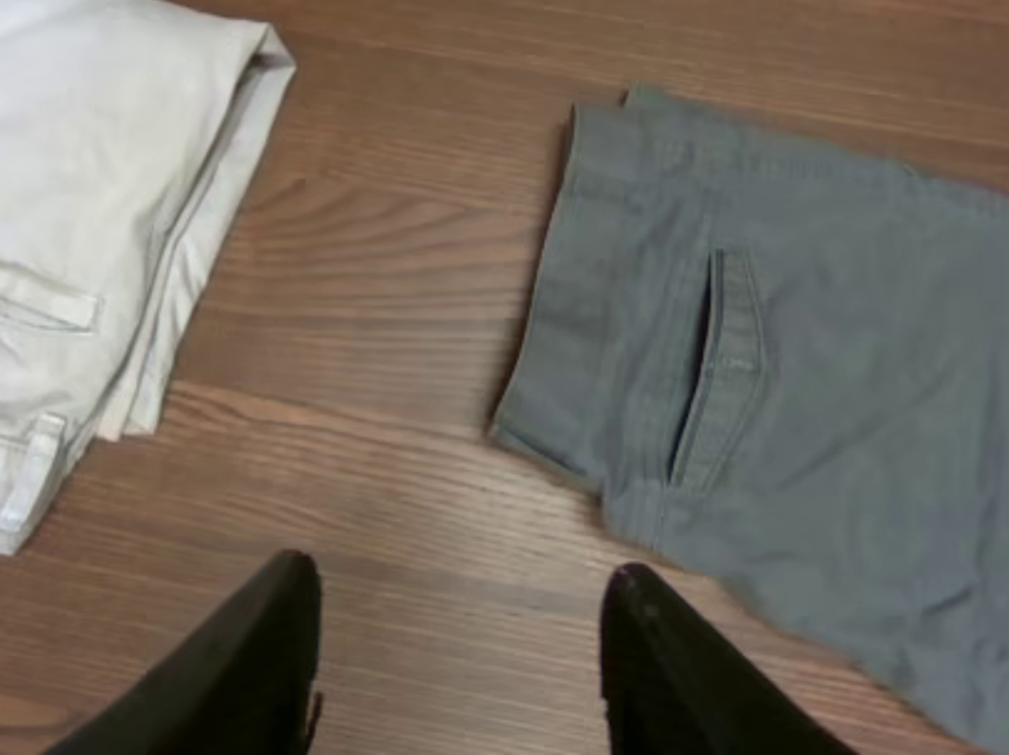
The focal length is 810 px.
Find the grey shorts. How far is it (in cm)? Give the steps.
Position in the image: (893, 396)
Edge pixels: (850, 655), (989, 191)
Size in the image = √((989 − 850)² + (655 − 191)²) = 484 px
Physical size ≈ 25.5 cm
Distance from the camera = focal length × physical size ÷ size in the image = 810 × 25.5 ÷ 484 = 42.7 cm
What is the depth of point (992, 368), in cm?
41.8
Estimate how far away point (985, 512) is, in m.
0.40
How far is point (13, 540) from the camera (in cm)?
37.6
